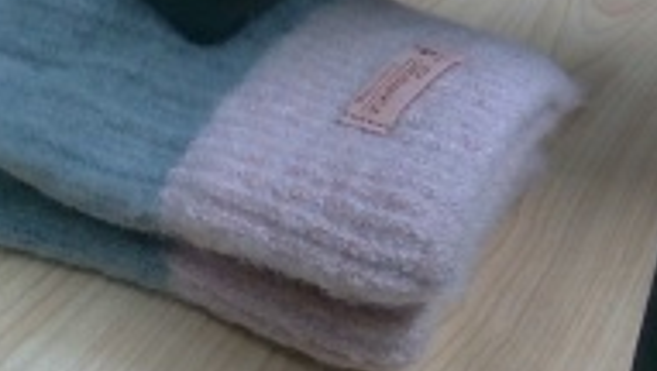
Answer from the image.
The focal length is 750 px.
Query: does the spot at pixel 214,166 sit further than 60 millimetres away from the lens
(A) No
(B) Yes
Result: (B)
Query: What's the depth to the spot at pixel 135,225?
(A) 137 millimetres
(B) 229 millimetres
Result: (A)
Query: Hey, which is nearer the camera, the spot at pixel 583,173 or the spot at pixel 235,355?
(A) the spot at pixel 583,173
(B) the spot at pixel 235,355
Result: (B)
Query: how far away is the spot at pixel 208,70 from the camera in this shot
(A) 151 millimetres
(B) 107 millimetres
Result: (A)
